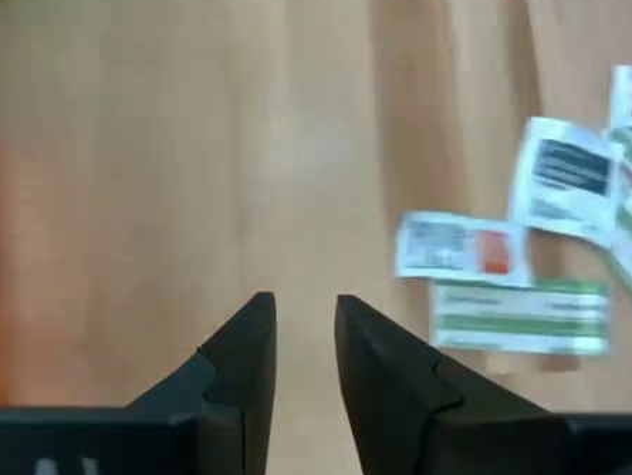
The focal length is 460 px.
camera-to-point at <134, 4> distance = 0.217 meters
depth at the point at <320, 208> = 0.214 meters
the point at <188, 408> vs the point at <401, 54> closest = The point at <188, 408>
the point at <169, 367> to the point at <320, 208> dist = 0.097 meters
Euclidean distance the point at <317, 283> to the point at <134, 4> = 0.162 meters
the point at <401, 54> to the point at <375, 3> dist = 0.031 meters
